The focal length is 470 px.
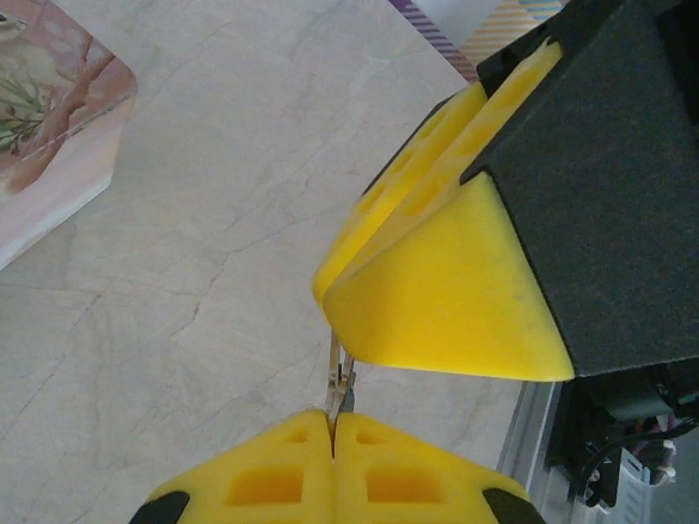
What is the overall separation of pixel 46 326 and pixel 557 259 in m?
0.248

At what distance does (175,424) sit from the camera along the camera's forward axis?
24.5 cm

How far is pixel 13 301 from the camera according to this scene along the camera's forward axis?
0.228 meters

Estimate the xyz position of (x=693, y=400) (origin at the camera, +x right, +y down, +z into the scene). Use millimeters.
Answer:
(249, 100, 347)

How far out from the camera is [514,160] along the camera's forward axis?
0.065 metres

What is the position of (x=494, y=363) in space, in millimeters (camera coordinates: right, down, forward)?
(23, 16, 74)

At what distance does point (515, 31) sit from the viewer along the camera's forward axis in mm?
578

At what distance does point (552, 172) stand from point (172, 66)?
347mm

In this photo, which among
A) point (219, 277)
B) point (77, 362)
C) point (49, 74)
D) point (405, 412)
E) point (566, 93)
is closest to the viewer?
point (566, 93)

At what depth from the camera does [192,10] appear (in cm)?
37.8

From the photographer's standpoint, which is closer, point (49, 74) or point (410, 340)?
point (410, 340)

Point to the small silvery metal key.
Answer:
(337, 388)

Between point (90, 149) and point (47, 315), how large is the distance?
3.49 inches

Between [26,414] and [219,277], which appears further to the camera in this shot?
[219,277]

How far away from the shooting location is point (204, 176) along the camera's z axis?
12.53 inches

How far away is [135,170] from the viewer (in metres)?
0.293

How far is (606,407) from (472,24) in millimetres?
468

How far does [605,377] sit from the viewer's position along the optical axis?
1.332ft
